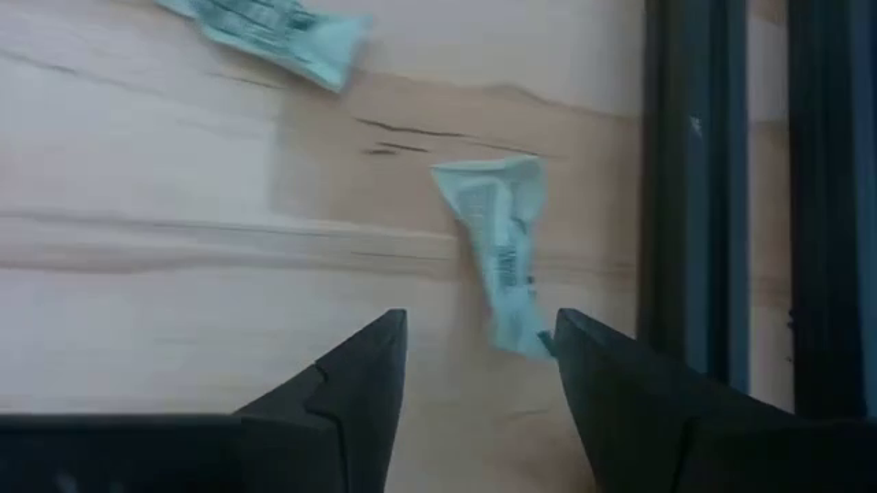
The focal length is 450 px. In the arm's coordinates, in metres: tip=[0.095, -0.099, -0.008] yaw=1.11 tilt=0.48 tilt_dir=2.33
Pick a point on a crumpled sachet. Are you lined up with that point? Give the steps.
Crumpled sachet: at (500, 249)
Spot straight below the gripper: (468, 321)
Gap right in the image ≈ 0.005 m
Gap up in the image ≈ 0.018 m
Image right, in the arm's axes = (cos(yaw), sin(yaw)) = (cos(1.11), sin(1.11)) = (0.445, 0.896)
Image up, in the arm's axes = (-sin(yaw), cos(yaw)) = (-0.896, 0.445)
Move = gap right * image right + gap up * image up = 0.005 * (0.445, 0.896) + 0.018 * (-0.896, 0.445) = (-0.014, 0.012) m
Target = tip + move = (0.095, -0.099) + (-0.014, 0.012) = (0.081, -0.087) m
Length of the move = sqrt((-0.014)^2 + 0.012^2) = 0.018 m
Lined up (within 0.02 m)? 0.018 < 0.02, so yes
